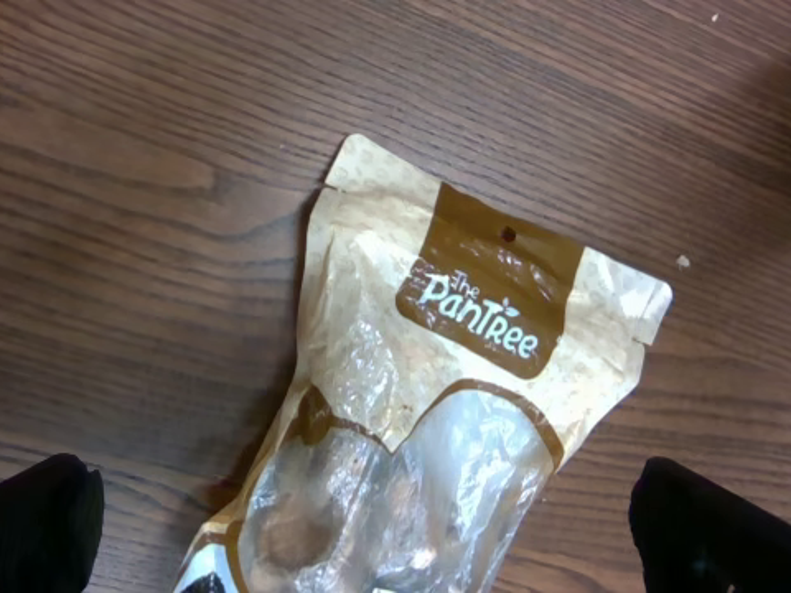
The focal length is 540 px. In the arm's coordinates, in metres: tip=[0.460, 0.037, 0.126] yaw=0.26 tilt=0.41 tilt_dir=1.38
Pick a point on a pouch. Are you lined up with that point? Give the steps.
Pouch: pixel (480, 396)
Where the gripper would land: (289, 357)
Gap right in the picture: about 0.076 m
Gap up in the picture: about -0.015 m
Picture right, in the arm's axes = (cos(yaw), sin(yaw)) = (cos(0.26), sin(0.26)) = (0.966, 0.257)
Picture up, in the arm's axes = (-sin(yaw), cos(yaw)) = (-0.257, 0.966)
Move = gap right * picture right + gap up * picture up = 0.076 * (0.966, 0.257) + (-0.015) * (-0.257, 0.966) = (0.077, 0.005) m
Goal = tip + move = (0.460, 0.037) + (0.077, 0.005) = (0.537, 0.042) m
Distance to move = sqrt(0.077^2 + 0.005^2) = 0.077 m
Lined up (within 0.02 m)? 0.077 >= 0.02, so no
